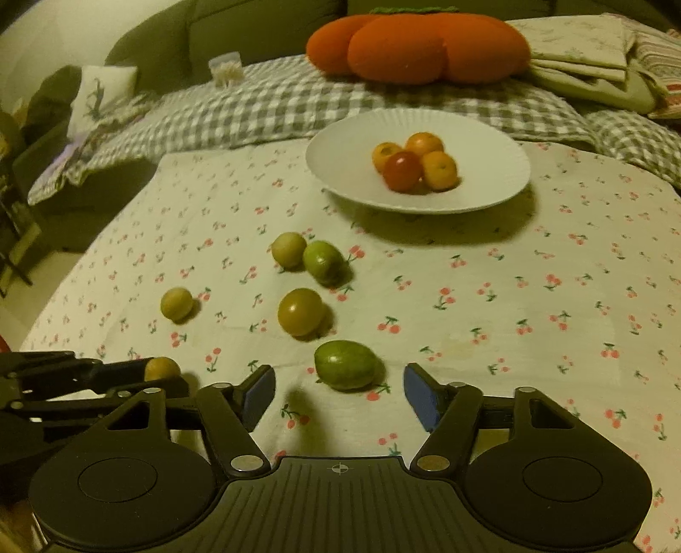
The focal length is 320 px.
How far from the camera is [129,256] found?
30.1cm

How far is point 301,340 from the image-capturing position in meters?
0.197

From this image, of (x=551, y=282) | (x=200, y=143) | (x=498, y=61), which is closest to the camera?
(x=551, y=282)

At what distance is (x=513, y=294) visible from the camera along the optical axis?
191 millimetres

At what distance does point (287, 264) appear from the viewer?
0.759 feet

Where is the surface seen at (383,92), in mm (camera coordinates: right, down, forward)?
(56, -273, 364)

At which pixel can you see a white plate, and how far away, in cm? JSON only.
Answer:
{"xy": [340, 171], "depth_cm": 27.8}

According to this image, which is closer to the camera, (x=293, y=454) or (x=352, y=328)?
(x=293, y=454)

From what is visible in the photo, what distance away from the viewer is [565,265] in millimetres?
200

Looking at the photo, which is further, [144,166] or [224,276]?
[144,166]

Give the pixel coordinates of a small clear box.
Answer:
(225,70)

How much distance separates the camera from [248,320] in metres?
0.214

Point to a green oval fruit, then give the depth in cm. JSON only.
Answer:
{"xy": [345, 364], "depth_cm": 16.1}

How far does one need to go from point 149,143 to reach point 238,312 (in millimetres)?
479

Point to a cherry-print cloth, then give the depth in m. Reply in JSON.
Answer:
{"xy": [510, 298], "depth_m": 0.190}

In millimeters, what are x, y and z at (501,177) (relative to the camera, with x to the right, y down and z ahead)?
(142, -105, 244)

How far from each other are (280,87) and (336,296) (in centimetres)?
38.6

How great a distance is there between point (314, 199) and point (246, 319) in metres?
0.136

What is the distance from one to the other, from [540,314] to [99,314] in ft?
1.245

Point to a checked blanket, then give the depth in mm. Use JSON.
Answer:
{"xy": [276, 107], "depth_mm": 395}

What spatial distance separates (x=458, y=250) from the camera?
22.2 centimetres

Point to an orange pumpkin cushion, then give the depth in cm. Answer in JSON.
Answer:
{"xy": [417, 47], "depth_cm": 29.1}

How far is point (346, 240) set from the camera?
0.249 m
